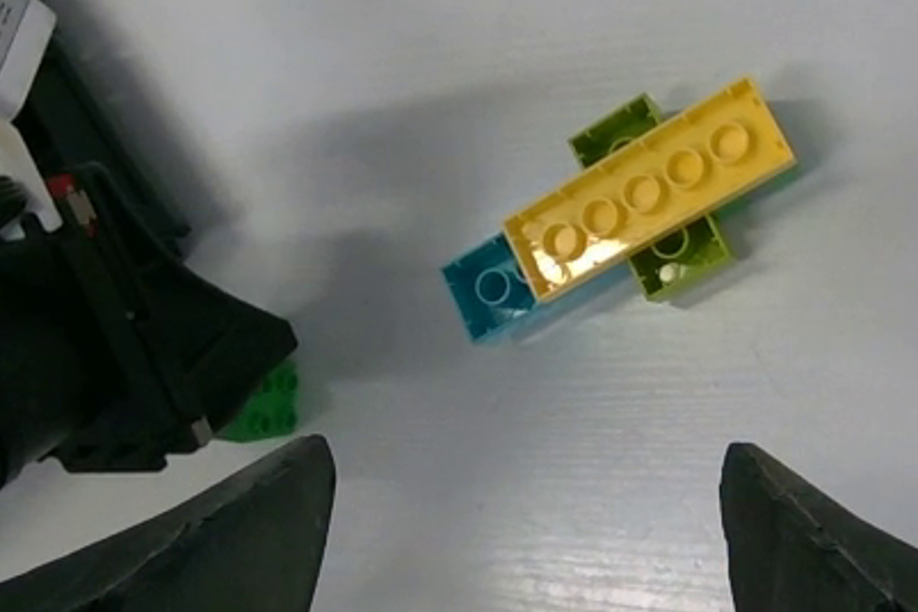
Measured against the long yellow brick at (651, 197), the cyan brick at (487, 293) falls to the left in the image.
In this picture, the lime brick at (681, 261) is positioned, with respect to the cyan brick at (487, 293), to the right.
In this shot, the vertical image direction of the long yellow brick at (651, 197) with respect to the cyan brick at (487, 293) is up.
